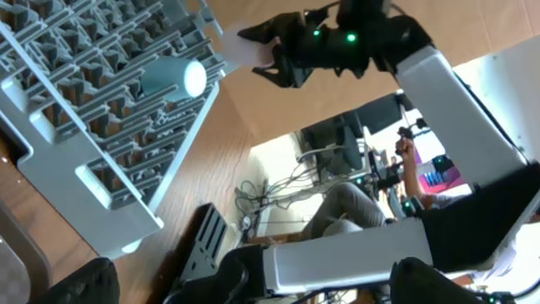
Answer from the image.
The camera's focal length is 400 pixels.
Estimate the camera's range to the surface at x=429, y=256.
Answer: 427mm
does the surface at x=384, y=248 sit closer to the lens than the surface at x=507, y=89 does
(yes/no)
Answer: Yes
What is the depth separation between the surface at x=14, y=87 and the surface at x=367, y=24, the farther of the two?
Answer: 155mm
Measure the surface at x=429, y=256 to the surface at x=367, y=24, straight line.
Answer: 299mm
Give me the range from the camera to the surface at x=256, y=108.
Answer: 1021mm
